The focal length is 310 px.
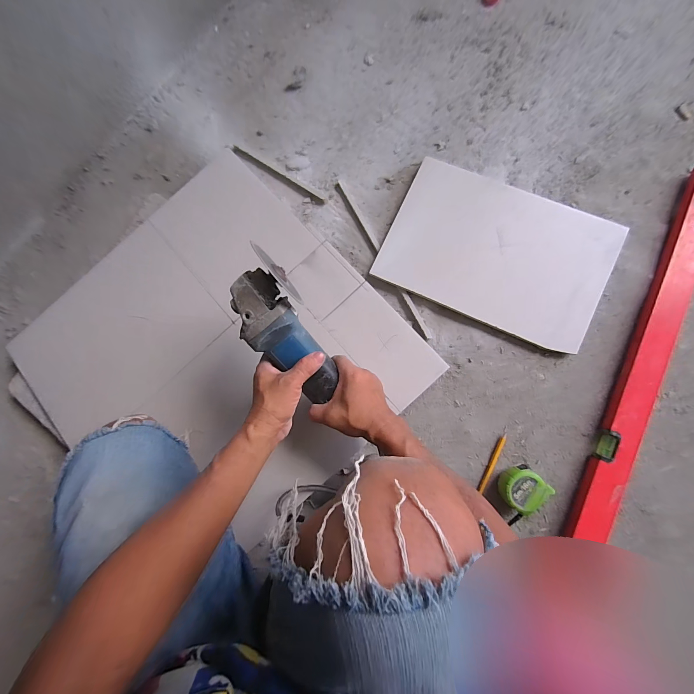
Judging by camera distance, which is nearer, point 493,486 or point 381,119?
point 493,486

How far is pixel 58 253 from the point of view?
25.60 inches

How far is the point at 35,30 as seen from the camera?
1.587 feet

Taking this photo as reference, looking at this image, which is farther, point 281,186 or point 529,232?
point 281,186

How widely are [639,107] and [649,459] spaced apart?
23.85 inches

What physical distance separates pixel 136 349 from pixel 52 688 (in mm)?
448

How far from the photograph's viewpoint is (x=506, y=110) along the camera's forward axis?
1.885 feet

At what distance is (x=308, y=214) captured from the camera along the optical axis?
60.1 cm

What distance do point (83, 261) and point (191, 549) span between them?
660mm

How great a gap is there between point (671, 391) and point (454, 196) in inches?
18.87

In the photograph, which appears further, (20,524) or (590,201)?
(20,524)

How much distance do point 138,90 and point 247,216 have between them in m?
0.371

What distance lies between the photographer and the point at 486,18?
59.1 cm

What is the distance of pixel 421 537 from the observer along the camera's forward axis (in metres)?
0.163

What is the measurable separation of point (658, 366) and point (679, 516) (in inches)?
9.12

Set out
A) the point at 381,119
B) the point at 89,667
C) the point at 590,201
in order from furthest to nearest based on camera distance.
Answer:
the point at 381,119 → the point at 590,201 → the point at 89,667

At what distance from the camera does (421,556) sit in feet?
0.513

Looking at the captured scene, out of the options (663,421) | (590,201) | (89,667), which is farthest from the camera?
(590,201)

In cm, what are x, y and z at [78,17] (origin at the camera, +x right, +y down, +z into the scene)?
(-44.7, -54.9, 50.9)

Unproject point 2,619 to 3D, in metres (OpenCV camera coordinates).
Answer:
(-0.657, 0.519, 0.583)

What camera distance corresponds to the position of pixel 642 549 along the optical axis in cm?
47.0

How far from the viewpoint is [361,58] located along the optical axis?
61.6 cm

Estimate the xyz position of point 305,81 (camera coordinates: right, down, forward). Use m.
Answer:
(-0.085, -0.543, 0.626)
